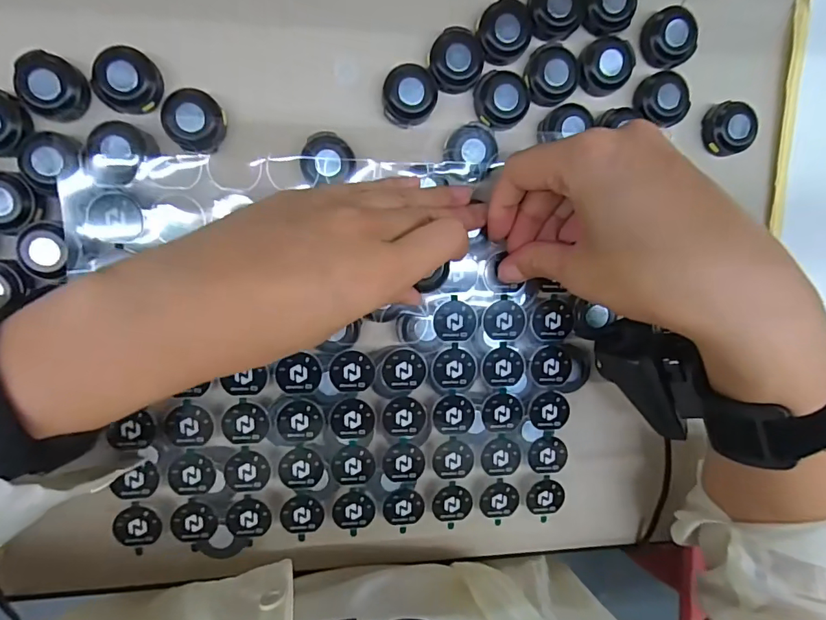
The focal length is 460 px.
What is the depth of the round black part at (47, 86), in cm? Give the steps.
Edge pixels: (13, 88), (90, 88)
True size ≈ 3.7 cm
Apparent size = 90 − 13 = 77 px
Distance = focal length × true size / apparent size = 460 × 3.7 / 77 = 22.1 cm
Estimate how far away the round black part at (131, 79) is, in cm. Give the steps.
Edge pixels: (90, 79), (163, 80)
True size ≈ 3.6 cm
Apparent size = √((163 − 90)² + (80 − 79)²) = 73 px
Distance = focal length × true size / apparent size = 460 × 3.6 / 73 = 22.7 cm
